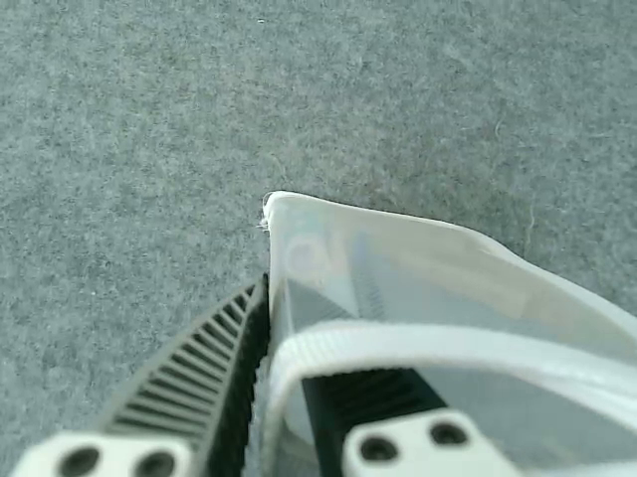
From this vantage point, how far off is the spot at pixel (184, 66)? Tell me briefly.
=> About 28.4 cm from the camera.
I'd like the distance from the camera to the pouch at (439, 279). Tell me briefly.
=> 24.6 cm from the camera.
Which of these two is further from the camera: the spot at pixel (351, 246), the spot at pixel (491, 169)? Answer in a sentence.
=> That's the spot at pixel (491, 169).
